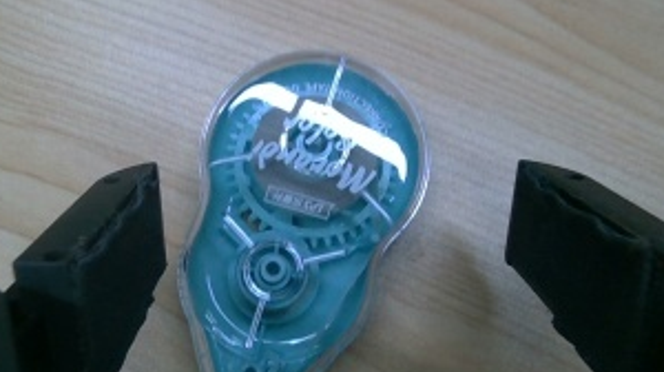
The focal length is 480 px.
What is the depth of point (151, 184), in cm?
8.5
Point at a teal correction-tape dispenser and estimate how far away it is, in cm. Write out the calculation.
Position in the image: (304, 233)
Opposite edges: (196, 222), (381, 255)
Apparent size = sqrt((381 - 196)^2 + (255 - 222)^2) = 188 px
True size: about 4.1 cm
Depth = focal length * true size / apparent size = 480 * 4.1 / 188 = 10.5 cm
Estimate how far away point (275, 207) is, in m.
0.106
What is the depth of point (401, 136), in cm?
11.2
